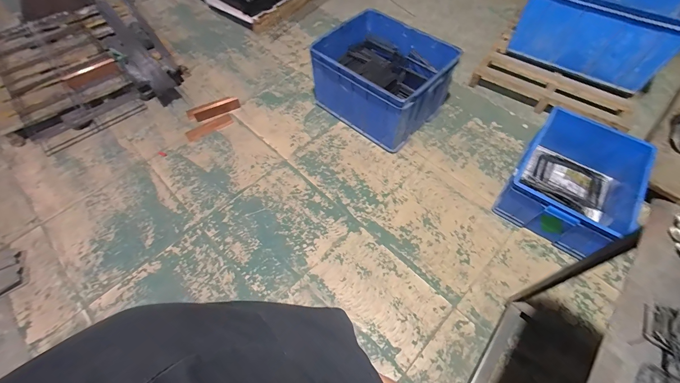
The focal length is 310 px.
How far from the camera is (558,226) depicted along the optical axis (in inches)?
47.52

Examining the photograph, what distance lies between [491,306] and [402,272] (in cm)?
34.6

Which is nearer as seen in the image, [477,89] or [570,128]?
[570,128]

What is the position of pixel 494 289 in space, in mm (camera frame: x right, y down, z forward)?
(596, 377, 1190)

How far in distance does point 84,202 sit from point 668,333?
6.368 feet

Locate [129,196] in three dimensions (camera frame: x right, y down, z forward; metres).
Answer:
(-1.000, 0.025, 1.459)

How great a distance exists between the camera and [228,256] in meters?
1.285

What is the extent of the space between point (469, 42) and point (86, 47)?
244.9 centimetres

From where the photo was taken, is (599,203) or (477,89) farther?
(477,89)

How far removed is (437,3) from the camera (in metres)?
2.345

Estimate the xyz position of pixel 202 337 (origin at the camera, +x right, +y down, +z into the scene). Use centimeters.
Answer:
(-7.2, 7.7, 16.2)

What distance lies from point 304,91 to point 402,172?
30.82 inches

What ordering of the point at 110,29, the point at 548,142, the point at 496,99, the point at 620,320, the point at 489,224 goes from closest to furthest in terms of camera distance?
the point at 620,320
the point at 489,224
the point at 548,142
the point at 496,99
the point at 110,29

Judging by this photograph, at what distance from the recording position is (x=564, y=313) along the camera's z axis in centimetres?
112.2

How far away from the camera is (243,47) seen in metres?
2.088

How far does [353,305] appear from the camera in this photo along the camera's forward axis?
1.166 m

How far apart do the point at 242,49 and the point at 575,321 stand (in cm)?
227.0

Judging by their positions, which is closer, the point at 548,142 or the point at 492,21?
the point at 548,142

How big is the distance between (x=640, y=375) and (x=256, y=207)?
1.277 meters

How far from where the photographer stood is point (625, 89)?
1.513m

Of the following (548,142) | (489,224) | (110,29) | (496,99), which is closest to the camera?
(489,224)

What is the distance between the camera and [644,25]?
4.483 feet

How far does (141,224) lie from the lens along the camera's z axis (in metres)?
1.381
